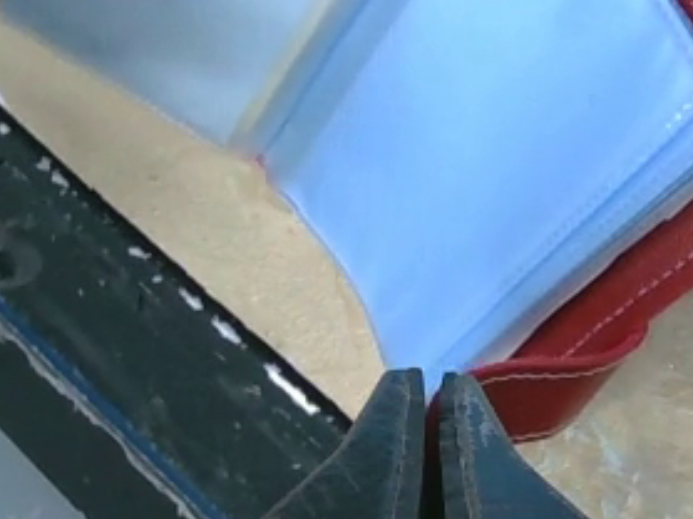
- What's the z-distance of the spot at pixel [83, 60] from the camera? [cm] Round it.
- 21 cm
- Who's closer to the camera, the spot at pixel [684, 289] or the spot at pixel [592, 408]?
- the spot at pixel [684, 289]
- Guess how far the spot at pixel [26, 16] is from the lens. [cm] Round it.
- 21 cm
